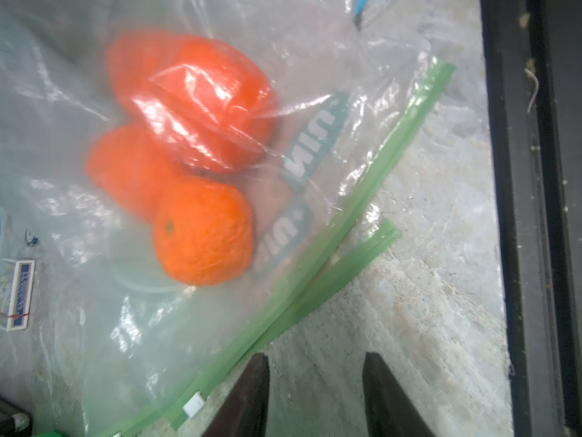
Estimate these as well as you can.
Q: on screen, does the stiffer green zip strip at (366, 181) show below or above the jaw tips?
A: above
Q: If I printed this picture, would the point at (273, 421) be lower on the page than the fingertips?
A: yes
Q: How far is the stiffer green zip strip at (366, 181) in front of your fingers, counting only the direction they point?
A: ~80 millimetres
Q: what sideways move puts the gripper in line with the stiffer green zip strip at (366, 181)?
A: 30 millimetres to the right
